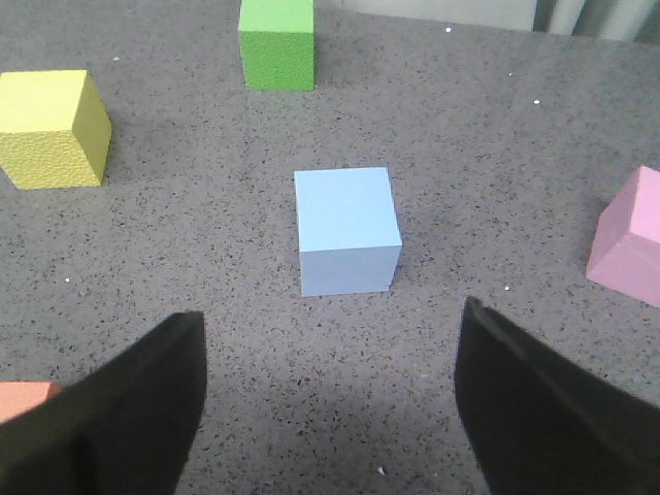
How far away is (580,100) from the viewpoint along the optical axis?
18.06 inches

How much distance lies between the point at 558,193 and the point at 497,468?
34.4 centimetres

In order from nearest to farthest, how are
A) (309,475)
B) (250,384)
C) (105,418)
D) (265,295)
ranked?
(105,418)
(309,475)
(250,384)
(265,295)

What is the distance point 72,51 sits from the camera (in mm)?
475

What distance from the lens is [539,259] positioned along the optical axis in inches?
14.27

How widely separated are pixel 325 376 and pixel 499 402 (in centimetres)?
22.9

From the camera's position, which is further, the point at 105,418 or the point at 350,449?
the point at 350,449

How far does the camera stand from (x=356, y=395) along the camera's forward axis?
0.306 metres

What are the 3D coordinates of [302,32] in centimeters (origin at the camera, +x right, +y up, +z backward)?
(-2.3, 15.4, -40.7)

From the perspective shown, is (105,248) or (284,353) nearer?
(284,353)

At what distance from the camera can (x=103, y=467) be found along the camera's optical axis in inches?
2.78

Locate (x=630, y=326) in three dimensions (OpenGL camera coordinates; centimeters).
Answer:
(19.7, -6.7, -33.5)

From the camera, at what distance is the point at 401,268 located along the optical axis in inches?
13.99

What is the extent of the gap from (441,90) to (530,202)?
137 millimetres

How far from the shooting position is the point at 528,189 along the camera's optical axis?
39.9 cm

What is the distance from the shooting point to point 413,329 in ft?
1.083

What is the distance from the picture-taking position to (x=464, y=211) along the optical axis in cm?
38.4

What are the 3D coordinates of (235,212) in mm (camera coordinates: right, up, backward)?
(-71, 9, -377)

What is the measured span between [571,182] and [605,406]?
1.212ft

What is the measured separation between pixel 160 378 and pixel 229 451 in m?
0.225

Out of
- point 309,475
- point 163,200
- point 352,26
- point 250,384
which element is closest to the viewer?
point 309,475

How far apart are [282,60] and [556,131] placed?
24.2 cm

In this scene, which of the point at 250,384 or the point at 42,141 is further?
the point at 42,141
